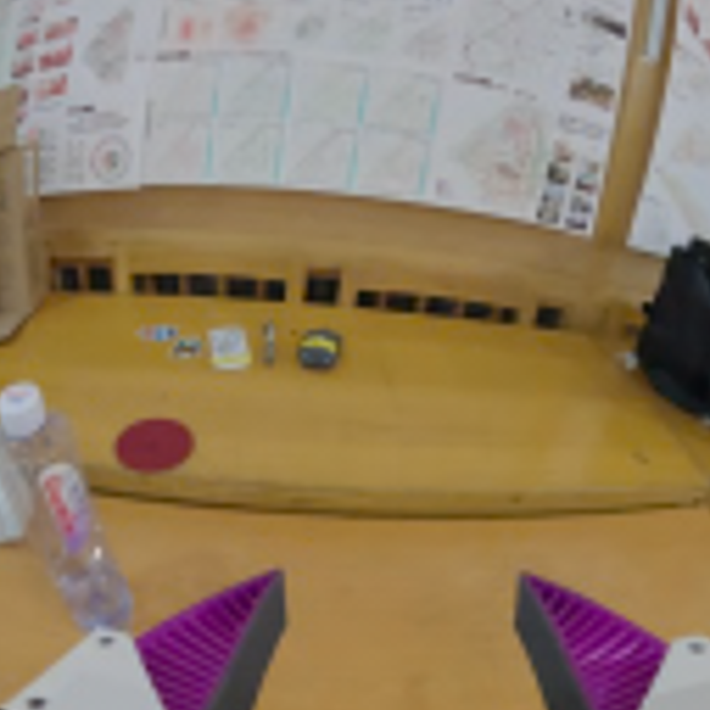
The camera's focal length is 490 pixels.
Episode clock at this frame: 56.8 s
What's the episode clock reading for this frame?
56.8 s
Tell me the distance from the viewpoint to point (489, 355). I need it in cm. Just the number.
77.0
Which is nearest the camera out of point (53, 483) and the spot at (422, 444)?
point (53, 483)
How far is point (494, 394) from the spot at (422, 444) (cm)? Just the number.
17.2
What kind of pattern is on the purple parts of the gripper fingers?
The purple parts have a row of parallel ridges or ribs.
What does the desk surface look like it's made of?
It looks like yellowish-brown wood.
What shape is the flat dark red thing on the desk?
round, like a disc
